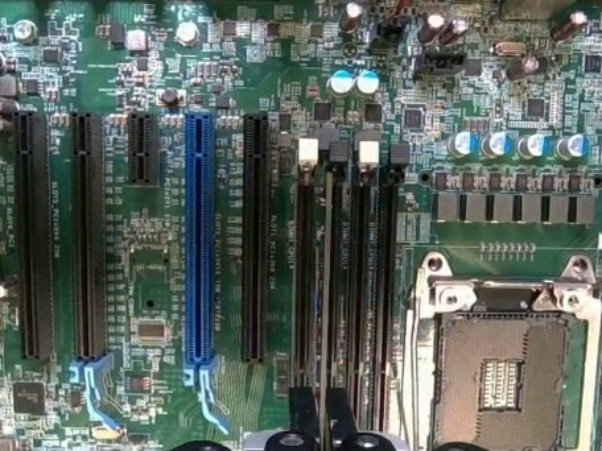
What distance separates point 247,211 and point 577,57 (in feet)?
0.448

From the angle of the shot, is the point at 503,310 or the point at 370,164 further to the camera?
the point at 503,310

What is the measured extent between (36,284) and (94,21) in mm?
98

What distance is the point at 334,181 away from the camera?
0.190 meters

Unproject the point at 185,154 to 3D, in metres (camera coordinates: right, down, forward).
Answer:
(-0.042, -0.025, 0.187)

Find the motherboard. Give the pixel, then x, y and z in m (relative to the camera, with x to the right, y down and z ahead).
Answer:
(161, 264), at (-0.053, 0.015, 0.195)

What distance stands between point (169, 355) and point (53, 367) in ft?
0.149

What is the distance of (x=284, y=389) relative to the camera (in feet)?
0.652

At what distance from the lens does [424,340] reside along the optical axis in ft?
0.658

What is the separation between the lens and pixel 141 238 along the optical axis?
7.65 inches

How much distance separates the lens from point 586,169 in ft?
0.666

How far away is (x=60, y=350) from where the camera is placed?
193 millimetres

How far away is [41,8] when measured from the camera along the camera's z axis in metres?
0.189

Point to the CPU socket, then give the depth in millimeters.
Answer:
[503,369], 202 millimeters

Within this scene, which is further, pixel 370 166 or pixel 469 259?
pixel 469 259

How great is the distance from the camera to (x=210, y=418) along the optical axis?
0.180 m

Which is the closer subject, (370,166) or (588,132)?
(370,166)

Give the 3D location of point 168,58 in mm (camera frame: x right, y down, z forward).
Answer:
(-49, -61, 192)

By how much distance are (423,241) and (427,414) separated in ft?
0.223
